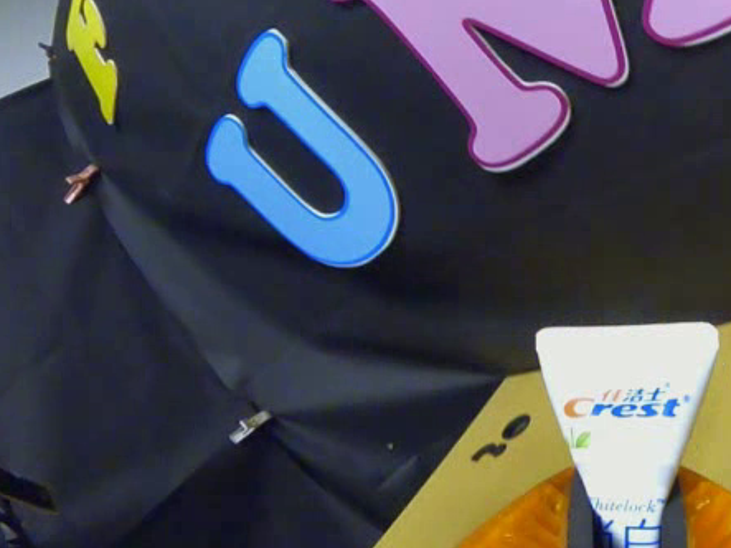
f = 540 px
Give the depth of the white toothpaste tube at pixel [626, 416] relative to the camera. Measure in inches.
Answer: 4.1
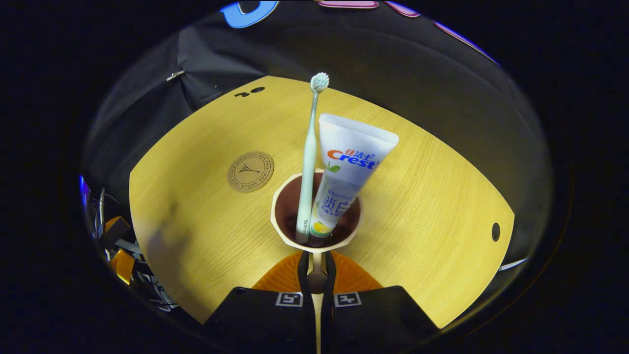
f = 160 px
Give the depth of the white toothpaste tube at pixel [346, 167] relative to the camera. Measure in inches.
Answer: 3.1
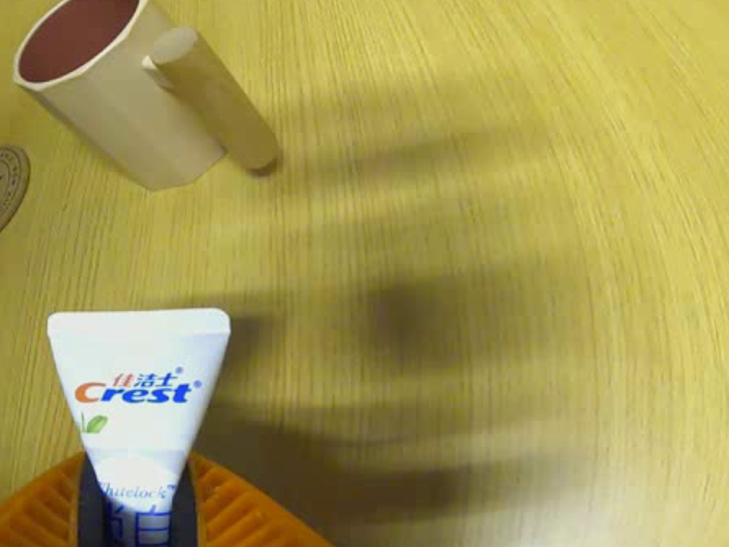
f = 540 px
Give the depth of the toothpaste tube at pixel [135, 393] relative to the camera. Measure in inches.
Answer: 4.3
